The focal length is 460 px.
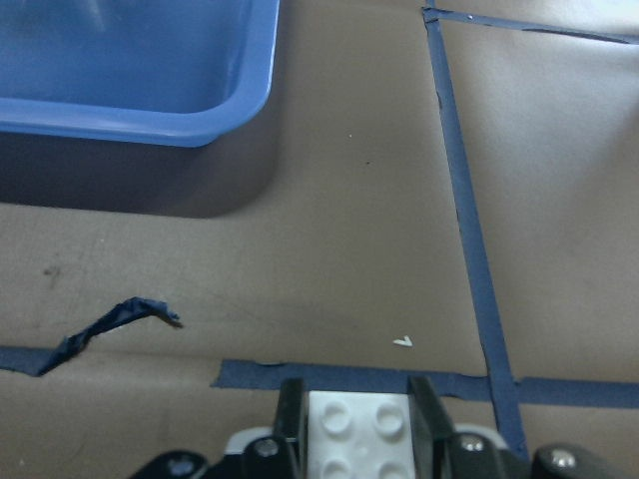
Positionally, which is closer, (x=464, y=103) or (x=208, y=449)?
(x=208, y=449)

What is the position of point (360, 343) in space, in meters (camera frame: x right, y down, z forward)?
(0.013, 0.041, 0.176)

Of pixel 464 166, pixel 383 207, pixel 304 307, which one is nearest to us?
pixel 304 307

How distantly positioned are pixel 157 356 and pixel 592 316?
17.6 centimetres

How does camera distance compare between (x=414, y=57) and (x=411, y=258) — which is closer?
(x=411, y=258)

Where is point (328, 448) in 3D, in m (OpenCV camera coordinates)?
(0.001, 0.063, 0.136)

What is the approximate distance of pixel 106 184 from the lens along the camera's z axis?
20.0cm

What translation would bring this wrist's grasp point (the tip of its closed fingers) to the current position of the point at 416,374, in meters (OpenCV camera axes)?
(0.023, -0.008, 0.013)

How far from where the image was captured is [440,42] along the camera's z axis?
11.45 inches

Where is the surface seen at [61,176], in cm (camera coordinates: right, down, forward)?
(-11.5, -2.6, 20.0)

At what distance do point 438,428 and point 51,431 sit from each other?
0.397 ft

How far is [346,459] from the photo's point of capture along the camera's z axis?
13.4cm

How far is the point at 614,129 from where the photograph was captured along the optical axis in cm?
26.5

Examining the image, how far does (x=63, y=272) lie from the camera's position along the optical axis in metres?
0.177

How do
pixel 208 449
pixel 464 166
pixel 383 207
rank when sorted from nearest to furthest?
pixel 208 449, pixel 383 207, pixel 464 166

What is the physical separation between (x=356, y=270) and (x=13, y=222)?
0.462ft

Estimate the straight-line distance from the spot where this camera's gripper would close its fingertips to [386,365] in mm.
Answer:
21

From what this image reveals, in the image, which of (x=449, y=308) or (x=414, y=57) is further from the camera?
(x=414, y=57)

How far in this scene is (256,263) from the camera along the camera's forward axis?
18.9cm

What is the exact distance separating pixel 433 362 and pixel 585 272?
0.288ft

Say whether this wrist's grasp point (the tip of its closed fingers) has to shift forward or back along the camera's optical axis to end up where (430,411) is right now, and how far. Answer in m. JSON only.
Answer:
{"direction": "back", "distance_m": 0.027}

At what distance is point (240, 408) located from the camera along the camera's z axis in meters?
0.158

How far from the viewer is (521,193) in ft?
0.750

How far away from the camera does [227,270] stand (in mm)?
186

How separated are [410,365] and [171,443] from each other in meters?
0.088

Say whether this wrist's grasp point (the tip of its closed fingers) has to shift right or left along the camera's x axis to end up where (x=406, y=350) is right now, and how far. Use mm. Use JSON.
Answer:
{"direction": "right", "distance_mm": 20}

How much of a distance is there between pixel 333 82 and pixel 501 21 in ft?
0.462
